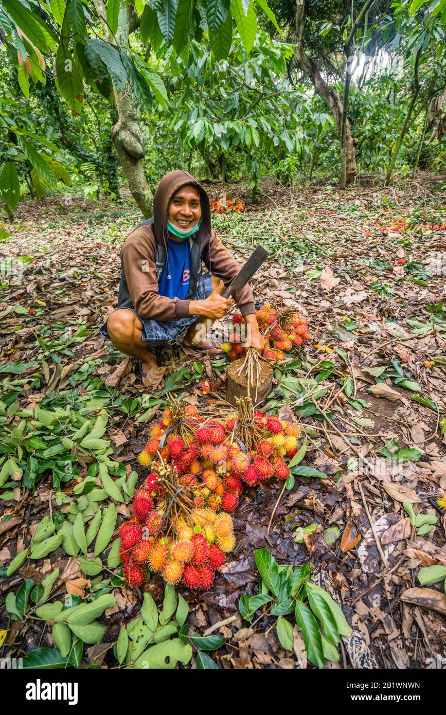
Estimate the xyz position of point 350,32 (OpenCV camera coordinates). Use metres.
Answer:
(1.99, -5.06, 4.79)

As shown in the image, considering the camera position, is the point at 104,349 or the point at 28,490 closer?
the point at 28,490

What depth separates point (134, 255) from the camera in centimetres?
173

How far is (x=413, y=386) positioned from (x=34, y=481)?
6.95 ft

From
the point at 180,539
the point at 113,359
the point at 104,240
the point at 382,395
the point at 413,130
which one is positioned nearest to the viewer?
the point at 180,539

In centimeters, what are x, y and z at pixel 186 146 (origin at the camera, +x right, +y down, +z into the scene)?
(-51, -292, 425)

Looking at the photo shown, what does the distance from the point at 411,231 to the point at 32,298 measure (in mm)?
4516

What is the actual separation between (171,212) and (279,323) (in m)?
0.97

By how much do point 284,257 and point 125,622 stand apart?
11.4 ft

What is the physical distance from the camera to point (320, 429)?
166 cm

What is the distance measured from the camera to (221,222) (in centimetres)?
508

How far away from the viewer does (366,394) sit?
1.87 metres

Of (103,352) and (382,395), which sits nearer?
(382,395)

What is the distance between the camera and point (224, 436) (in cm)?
139

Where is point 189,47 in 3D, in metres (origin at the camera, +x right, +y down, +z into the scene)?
(-0.12, -1.08, 1.07)

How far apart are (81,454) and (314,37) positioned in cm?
956

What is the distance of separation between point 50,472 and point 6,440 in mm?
313

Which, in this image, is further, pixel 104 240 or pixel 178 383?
pixel 104 240

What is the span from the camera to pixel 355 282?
299cm

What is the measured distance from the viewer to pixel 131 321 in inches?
70.9

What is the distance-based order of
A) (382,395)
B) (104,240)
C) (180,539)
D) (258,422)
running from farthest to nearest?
(104,240), (382,395), (258,422), (180,539)

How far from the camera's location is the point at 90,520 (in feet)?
4.50

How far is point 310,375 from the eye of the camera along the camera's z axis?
2.00 metres
